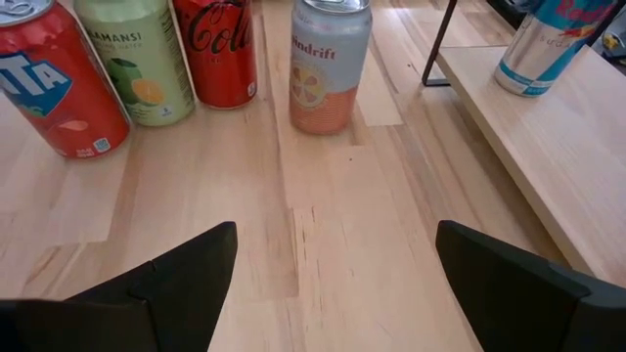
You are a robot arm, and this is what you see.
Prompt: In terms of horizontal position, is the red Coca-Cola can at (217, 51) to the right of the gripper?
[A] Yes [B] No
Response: [B] No

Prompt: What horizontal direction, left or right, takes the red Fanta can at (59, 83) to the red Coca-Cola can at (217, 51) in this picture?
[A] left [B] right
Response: [B] right

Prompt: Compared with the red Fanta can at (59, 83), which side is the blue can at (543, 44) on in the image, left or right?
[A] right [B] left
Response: [A] right

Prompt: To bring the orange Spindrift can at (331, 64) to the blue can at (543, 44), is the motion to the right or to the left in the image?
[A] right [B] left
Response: [A] right

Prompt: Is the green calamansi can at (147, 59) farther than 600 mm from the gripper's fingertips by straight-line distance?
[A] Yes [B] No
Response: [B] No

